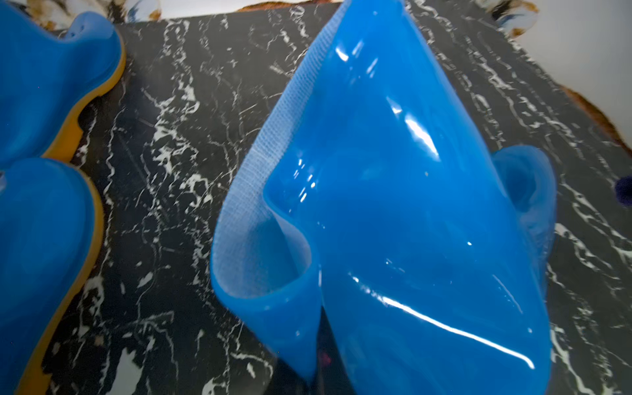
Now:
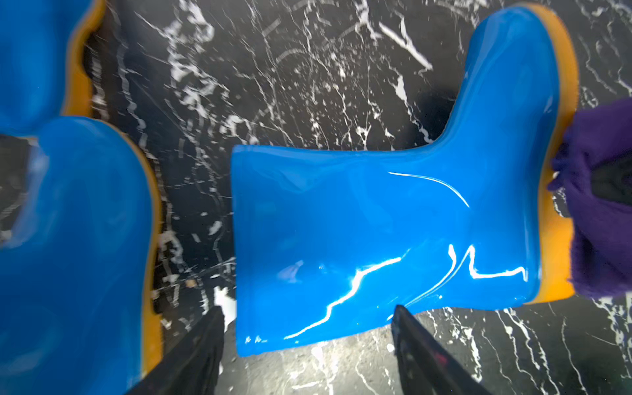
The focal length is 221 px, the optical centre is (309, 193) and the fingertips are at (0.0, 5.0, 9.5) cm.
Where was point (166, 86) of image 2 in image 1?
[145, 144]
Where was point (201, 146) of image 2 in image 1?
[158, 198]
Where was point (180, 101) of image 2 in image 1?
[153, 157]
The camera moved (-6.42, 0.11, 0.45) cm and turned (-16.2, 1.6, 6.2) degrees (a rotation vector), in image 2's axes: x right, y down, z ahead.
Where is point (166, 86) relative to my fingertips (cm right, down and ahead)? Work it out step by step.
Match in image 1: (145, 144)
Lens distortion: small
Corrected for the turn = (145, 144) rotated by (16.2, -1.6, -6.2) degrees = (109, 92)
Shift in x = 109 - 166 = -57 px
Pixels from centre = 109 - 309 = -200 px
Depth = (focal length * move right - pixels from centre * move ahead) / shift = (221 * (-6.42) - (-200) * 0.45) / (-57) = (-1418.82 - (-90)) / (-57) = -1328.82 / (-57) = 23.3 cm
Right of the camera ~ -15.0 cm
Down from the camera ~ -10.6 cm
Offset = (right, down, depth) - fingertips = (-15.0, -10.6, 23.3) - (0.0, 5.0, 9.5) = (-15.0, -15.6, 13.8) cm
If I closed now, would that point be between the fingertips? no
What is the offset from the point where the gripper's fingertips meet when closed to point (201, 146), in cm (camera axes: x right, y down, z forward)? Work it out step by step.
Match in image 1: (158, 198)
Lens distortion: small
Corrected for the turn = (158, 198) rotated by (16.2, -1.6, -6.2) degrees = (143, 152)
Shift in x = 143 - 201 = -58 px
Pixels from centre = 143 - 309 = -166 px
Depth = (focal length * move right - pixels from centre * move ahead) / shift = (221 * (-6.42) - (-166) * 0.45) / (-58) = (-1418.82 - (-74.7)) / (-58) = -1344.12 / (-58) = 23.2 cm
Right of the camera ~ -11.3 cm
Down from the camera ~ -4.6 cm
Offset = (right, down, depth) - fingertips = (-11.3, -4.6, 23.2) - (0.0, 5.0, 9.5) = (-11.3, -9.6, 13.7) cm
If I closed now, would that point be between the fingertips? no
